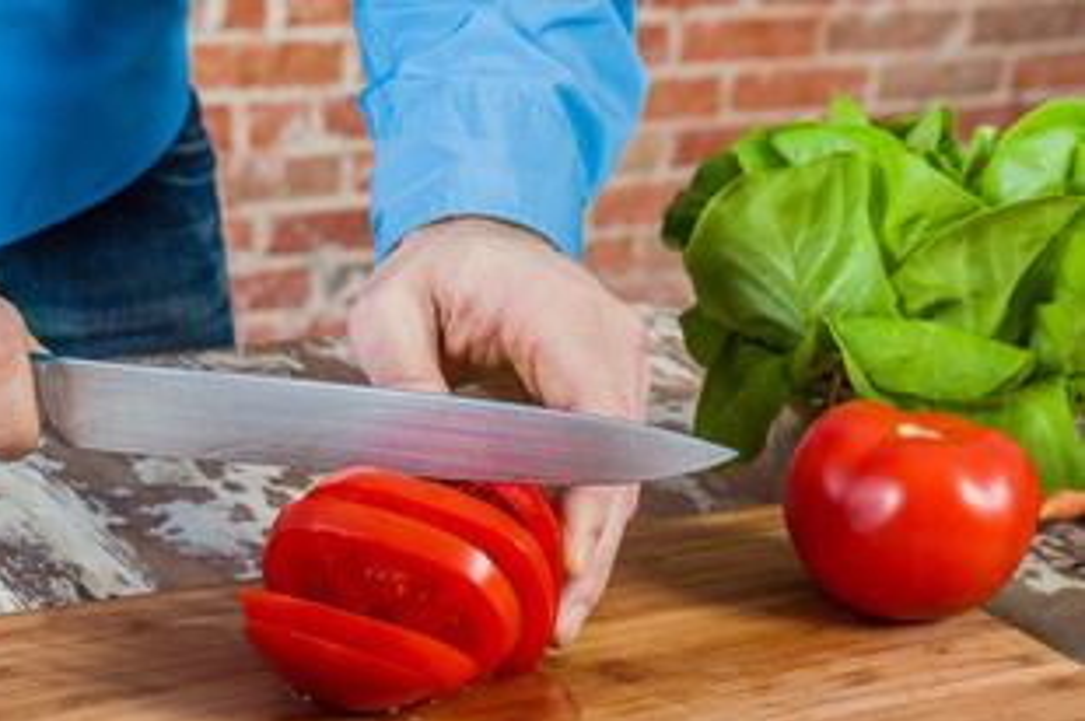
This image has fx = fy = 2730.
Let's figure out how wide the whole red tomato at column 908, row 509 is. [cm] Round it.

8

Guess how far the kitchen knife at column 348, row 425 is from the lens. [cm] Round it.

80

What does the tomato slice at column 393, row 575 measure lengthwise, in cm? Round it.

7

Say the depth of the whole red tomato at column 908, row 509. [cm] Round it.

84

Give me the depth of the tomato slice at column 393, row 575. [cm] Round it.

77

